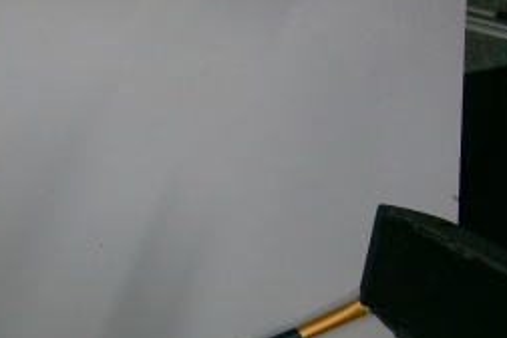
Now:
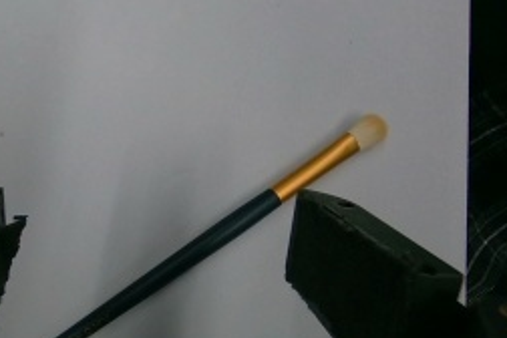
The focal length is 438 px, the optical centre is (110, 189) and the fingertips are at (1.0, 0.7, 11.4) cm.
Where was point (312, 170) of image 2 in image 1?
[328, 321]
